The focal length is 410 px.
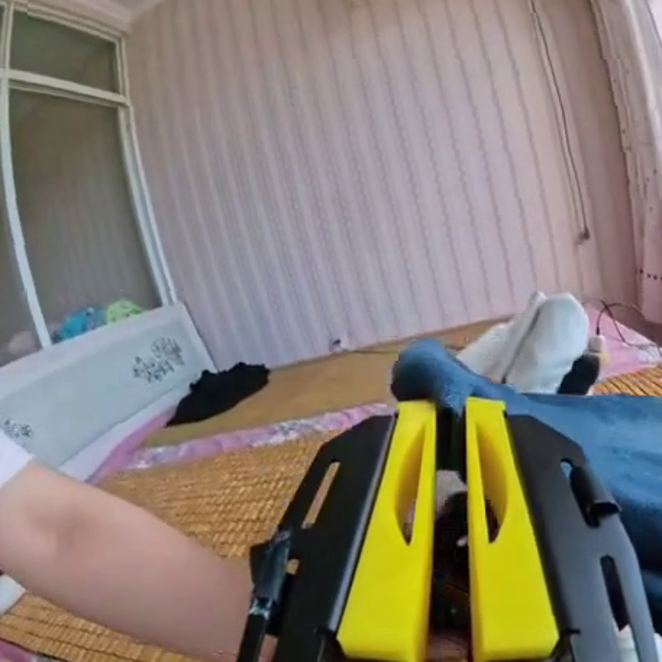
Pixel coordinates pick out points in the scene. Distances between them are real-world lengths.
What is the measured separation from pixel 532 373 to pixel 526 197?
187.2 centimetres

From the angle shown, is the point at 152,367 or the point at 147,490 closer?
the point at 147,490

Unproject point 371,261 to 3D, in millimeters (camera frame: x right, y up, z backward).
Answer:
(219, 398, -2331)

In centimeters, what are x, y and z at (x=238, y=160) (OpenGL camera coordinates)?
(-58.5, 101.1, -238.5)

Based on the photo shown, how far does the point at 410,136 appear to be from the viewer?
82.46 inches

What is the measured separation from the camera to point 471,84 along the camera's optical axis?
1.926 m

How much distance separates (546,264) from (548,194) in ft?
1.281

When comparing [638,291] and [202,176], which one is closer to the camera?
[638,291]

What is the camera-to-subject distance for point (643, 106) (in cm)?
139.9

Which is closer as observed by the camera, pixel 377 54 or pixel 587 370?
pixel 587 370

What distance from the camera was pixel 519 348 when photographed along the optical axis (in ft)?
1.747

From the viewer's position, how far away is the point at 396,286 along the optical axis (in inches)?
91.60

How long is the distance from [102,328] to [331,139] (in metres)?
1.580

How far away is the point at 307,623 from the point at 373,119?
94.67 inches

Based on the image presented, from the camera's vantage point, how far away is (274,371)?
8.356ft

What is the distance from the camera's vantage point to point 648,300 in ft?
5.671

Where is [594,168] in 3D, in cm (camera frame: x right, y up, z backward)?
(135.2, 95.2, -183.2)

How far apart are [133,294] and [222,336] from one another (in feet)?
2.183

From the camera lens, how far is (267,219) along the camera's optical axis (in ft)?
7.990

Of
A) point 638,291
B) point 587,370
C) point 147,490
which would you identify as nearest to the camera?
point 587,370

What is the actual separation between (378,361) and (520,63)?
70.11 inches

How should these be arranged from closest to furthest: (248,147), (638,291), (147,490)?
(147,490) → (638,291) → (248,147)

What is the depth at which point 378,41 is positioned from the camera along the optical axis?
2.004 metres
